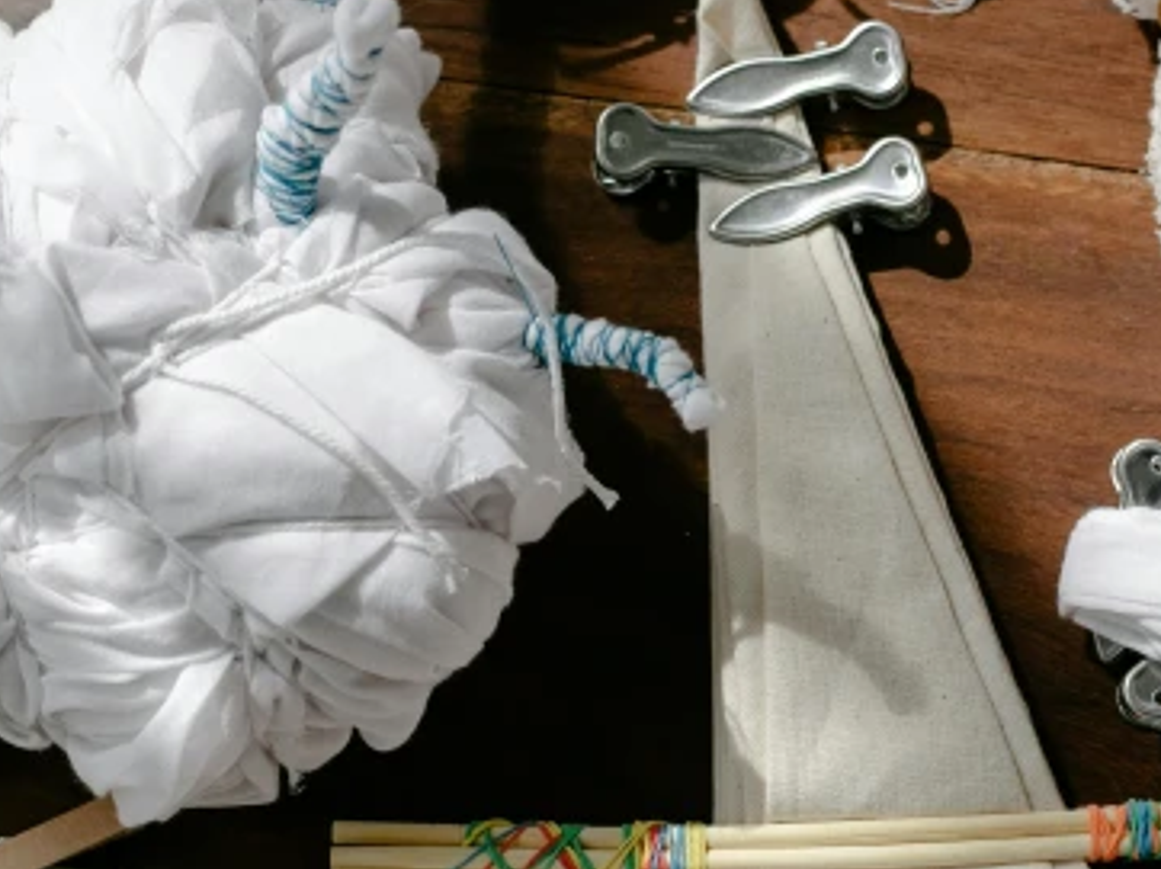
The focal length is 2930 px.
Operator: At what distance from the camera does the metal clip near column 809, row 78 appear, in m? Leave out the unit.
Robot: 0.648
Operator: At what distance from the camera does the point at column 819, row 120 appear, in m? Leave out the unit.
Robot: 0.656
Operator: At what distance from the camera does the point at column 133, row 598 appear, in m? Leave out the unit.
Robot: 0.575
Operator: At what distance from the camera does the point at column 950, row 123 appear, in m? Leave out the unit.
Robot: 0.657
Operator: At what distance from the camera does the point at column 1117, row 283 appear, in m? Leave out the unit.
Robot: 0.651
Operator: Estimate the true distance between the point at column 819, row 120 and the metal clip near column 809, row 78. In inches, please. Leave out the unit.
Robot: 0.5
